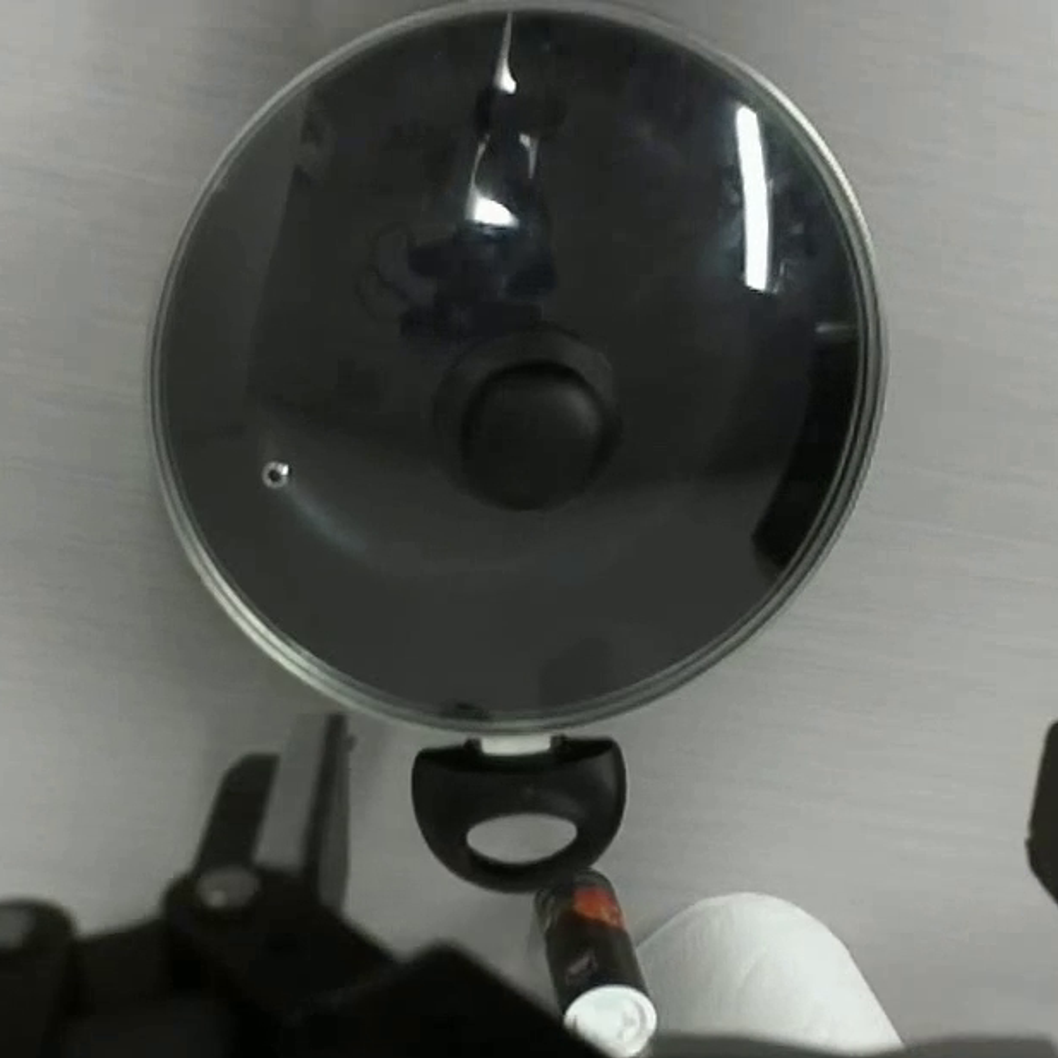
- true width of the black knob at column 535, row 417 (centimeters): 5
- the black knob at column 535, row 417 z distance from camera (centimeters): 40
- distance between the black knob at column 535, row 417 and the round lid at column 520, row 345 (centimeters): 3
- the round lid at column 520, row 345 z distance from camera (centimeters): 42
